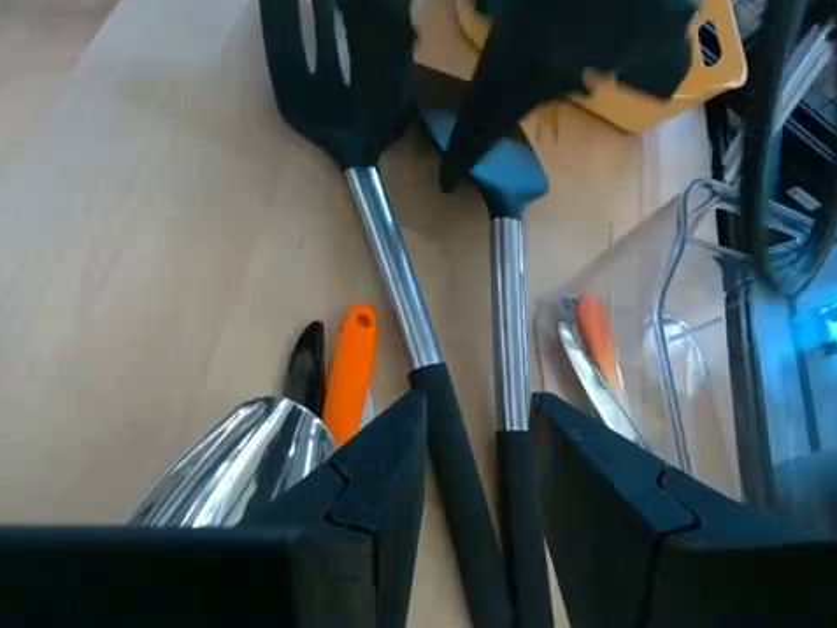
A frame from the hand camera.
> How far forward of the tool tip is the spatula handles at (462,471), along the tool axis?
Estimated 113 mm.
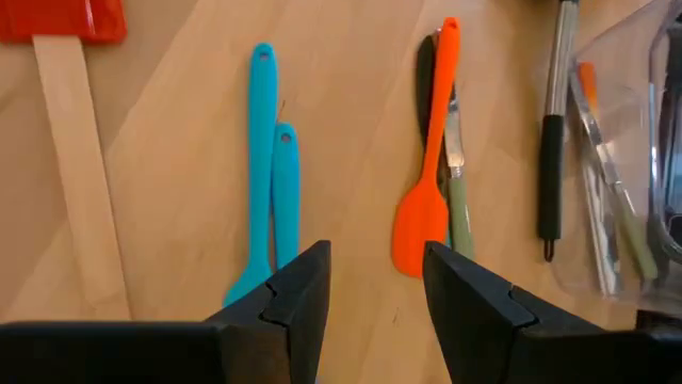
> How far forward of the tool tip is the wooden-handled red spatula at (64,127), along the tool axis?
Estimated 78 mm.
